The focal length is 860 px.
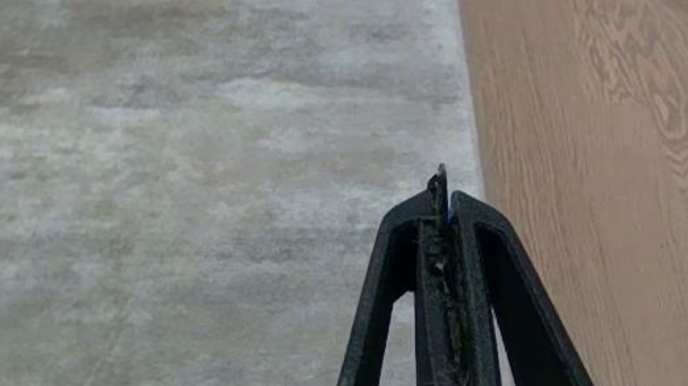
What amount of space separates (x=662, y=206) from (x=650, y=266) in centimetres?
11.8

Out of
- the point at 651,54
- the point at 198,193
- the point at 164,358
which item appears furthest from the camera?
the point at 651,54

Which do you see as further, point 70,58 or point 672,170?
point 70,58

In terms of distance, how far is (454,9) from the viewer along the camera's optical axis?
1.49 metres

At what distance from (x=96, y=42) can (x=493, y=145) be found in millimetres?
665

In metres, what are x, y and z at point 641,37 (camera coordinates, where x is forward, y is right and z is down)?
(1.424, 0.491, -0.254)

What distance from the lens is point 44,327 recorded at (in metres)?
0.99

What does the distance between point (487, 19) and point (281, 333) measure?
741mm

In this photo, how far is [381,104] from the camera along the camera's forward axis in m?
1.29

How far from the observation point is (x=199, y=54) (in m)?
1.39

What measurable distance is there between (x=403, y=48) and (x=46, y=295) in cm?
68.6

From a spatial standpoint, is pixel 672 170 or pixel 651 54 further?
pixel 651 54

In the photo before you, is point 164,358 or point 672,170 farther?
point 672,170

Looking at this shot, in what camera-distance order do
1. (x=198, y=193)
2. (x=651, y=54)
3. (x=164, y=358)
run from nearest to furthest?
(x=164, y=358) → (x=198, y=193) → (x=651, y=54)

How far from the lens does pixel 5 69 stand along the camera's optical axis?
1.37 metres

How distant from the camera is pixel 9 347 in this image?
96.6 cm

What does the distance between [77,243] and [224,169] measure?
0.725ft

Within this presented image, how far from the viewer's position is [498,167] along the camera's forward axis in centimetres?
118.4

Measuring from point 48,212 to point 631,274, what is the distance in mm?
748

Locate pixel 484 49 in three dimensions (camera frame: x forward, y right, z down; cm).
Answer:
(139.7, 22.7, -22.7)

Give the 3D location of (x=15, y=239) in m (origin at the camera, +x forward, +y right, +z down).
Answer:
(1.093, -0.415, 0.061)

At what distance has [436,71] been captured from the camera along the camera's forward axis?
4.430 feet

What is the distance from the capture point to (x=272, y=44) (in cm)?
141.0
